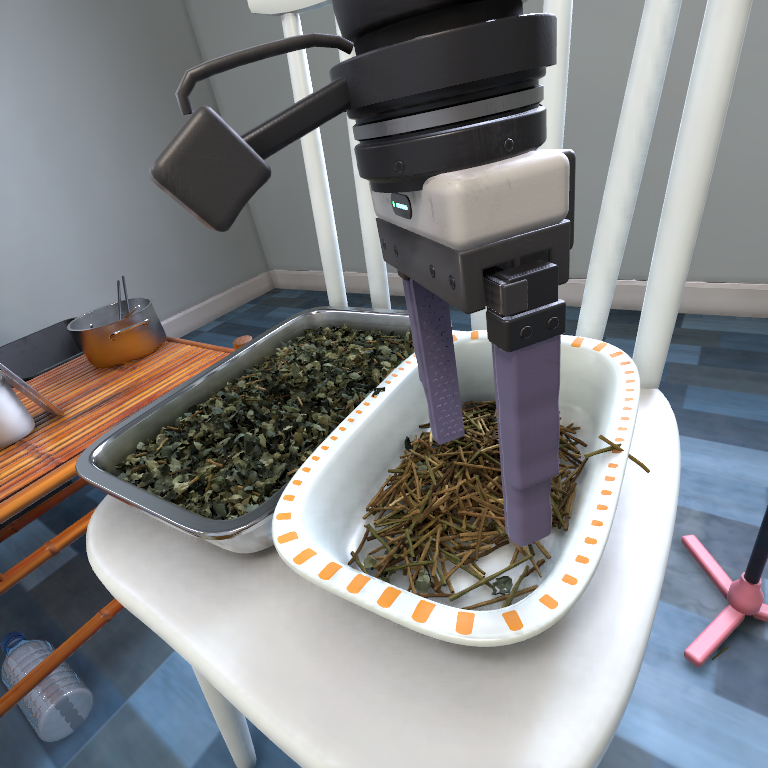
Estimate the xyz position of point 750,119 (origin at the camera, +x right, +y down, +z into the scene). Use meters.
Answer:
(0.909, -0.656, 1.135)

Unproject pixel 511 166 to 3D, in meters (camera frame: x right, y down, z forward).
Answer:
(0.036, -0.061, 0.127)

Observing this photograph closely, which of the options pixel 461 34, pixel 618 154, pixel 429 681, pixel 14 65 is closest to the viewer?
pixel 461 34

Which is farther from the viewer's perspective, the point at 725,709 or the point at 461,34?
the point at 725,709

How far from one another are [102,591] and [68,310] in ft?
4.06

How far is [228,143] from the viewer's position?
12.2cm

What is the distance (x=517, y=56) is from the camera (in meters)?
0.12

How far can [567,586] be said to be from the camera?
0.642 feet

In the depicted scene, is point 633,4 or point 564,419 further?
point 633,4

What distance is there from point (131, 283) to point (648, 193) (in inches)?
74.87

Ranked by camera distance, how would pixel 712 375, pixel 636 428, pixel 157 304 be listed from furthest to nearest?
pixel 157 304
pixel 712 375
pixel 636 428

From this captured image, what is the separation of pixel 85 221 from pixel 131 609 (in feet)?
6.12

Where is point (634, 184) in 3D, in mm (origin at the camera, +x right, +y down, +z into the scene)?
(207, -165, 378)

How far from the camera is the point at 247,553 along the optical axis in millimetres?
316

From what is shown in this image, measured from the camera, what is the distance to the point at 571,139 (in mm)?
1369

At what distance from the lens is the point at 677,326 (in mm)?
1367

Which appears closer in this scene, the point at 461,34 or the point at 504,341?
the point at 461,34

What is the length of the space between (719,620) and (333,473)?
661 millimetres

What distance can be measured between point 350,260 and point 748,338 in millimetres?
1497

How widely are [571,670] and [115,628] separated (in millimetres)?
891

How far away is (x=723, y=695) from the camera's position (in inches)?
22.73

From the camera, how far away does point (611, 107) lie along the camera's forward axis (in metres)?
1.28

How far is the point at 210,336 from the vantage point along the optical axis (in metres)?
2.03
